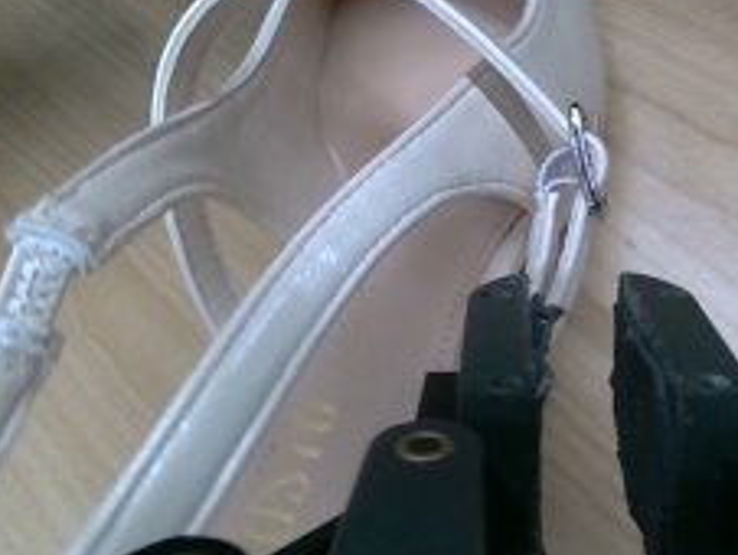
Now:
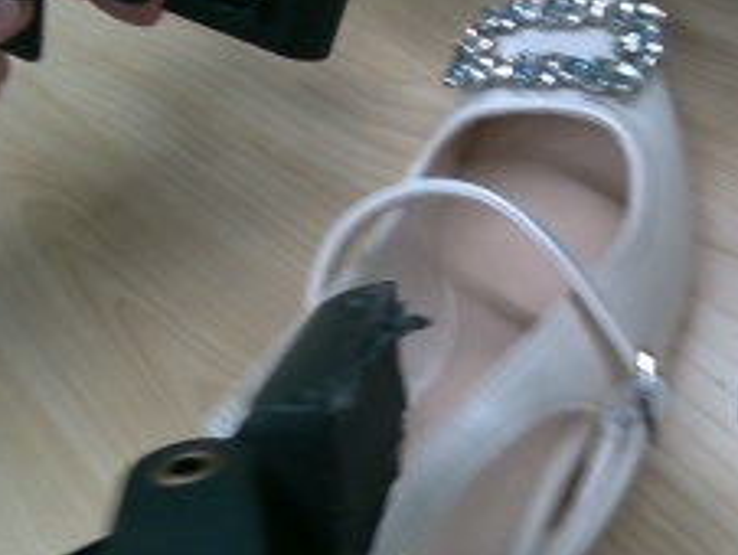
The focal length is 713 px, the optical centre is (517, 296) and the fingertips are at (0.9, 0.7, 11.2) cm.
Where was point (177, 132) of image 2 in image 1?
out of view
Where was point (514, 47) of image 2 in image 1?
out of view
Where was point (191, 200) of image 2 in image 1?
[73, 44]
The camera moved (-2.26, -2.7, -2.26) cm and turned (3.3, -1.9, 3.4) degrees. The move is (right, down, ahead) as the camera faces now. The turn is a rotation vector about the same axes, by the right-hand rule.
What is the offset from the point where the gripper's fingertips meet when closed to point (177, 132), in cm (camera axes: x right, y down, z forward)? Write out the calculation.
In image 1: out of view, so can't triangulate
Depth by eye ≈ 29.3 cm
Right of the camera = (x − centre x) × depth ÷ focal length = (177 − 517) × 29.3 ÷ 713 = -14.0 cm
Down from the camera = (y − centre y) × depth ÷ focal length = (132 − 296) × 29.3 ÷ 713 = -6.7 cm
Offset = (right, down, depth) − fingertips = (-14.0, -6.7, 29.3) − (0.9, 0.7, 11.2) = (-14.9, -7.4, 18.1) cm
Between the fingers? no
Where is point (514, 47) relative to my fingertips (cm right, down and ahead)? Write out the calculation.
In image 1: out of view, so can't triangulate
Depth by eye ≈ 19.4 cm
Right of the camera = (x − centre x) × depth ÷ focal length = (514 − 517) × 19.4 ÷ 713 = -0.1 cm
Down from the camera = (y − centre y) × depth ÷ focal length = (47 − 296) × 19.4 ÷ 713 = -6.8 cm
Offset = (right, down, depth) − fingertips = (-0.1, -6.8, 19.4) − (0.9, 0.7, 11.2) = (-1.0, -7.5, 8.2) cm
Between the fingers? no
